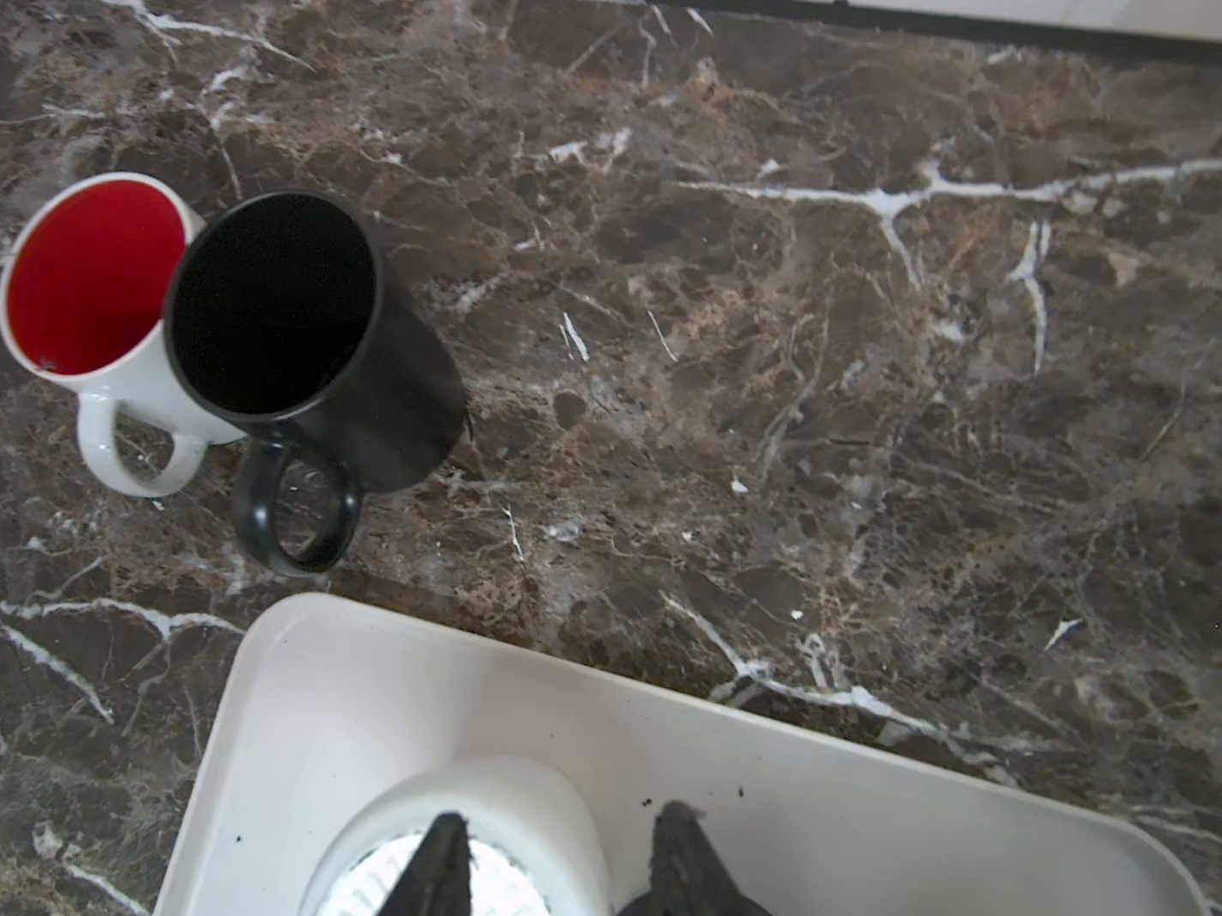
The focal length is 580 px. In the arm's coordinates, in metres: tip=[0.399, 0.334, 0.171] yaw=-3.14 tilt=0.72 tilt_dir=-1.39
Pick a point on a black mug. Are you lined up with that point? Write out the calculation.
Black mug: pixel (302, 349)
Going straight down, the gripper lands at: (612, 734)
Gap right in the image ≈ -0.134 m
Gap up in the image ≈ 0.156 m
Image right, in the arm's axes = (cos(yaw), sin(yaw)) = (cos(-3.14), sin(-3.14)) = (-1.000, -0.002)
Image up, in the arm's axes = (-sin(yaw), cos(yaw)) = (0.002, -1.000)
Move = gap right × image right + gap up × image up = -0.134 × (-1.000, -0.002) + 0.156 × (0.002, -1.000) = (0.134, -0.156) m
New position = tip + move = (0.399, 0.334) + (0.134, -0.156) = (0.533, 0.178) m
Length of the move = √(0.134² + (-0.156)²) = 0.206 m
Lined up (within 0.02 m)? 0.206 ≥ 0.02, so no
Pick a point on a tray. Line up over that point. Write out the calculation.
Tray: pixel (899, 857)
Going straight down, the gripper lands at: (612, 734)
Gap right in the image ≈ 0.108 m
Gap up in the image ≈ -0.040 m
Image right, in the arm's axes = (cos(yaw), sin(yaw)) = (cos(-3.14), sin(-3.14)) = (-1.000, -0.002)
Image up, in the arm's axes = (-sin(yaw), cos(yaw)) = (0.002, -1.000)
Move = gap right × image right + gap up × image up = 0.108 × (-1.000, -0.002) + (-0.040) × (0.002, -1.000) = (-0.108, 0.040) m
New position = tip + move = (0.399, 0.334) + (-0.108, 0.040) = (0.291, 0.374) m
Length of the move = √((-0.108)² + 0.040²) = 0.115 m
Lined up before the move (within 0.02 m)? 0.115 ≥ 0.02, so no
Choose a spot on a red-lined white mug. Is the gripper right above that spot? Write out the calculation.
Red-lined white mug: pixel (101, 245)
Going straight down, the gripper lands at: (612, 734)
Gap right in the image ≈ -0.216 m
Gap up in the image ≈ 0.195 m
Image right, in the arm's axes = (cos(yaw), sin(yaw)) = (cos(-3.14), sin(-3.14)) = (-1.000, -0.002)
Image up, in the arm's axes = (-sin(yaw), cos(yaw)) = (0.002, -1.000)
Move = gap right × image right + gap up × image up = -0.216 × (-1.000, -0.002) + 0.195 × (0.002, -1.000) = (0.216, -0.195) m
New position = tip + move = (0.399, 0.334) + (0.216, -0.195) = (0.615, 0.139) m
Length of the move = √(0.216² + (-0.195)²) = 0.291 m
Lined up (within 0.02 m)? 0.291 ≥ 0.02, so no
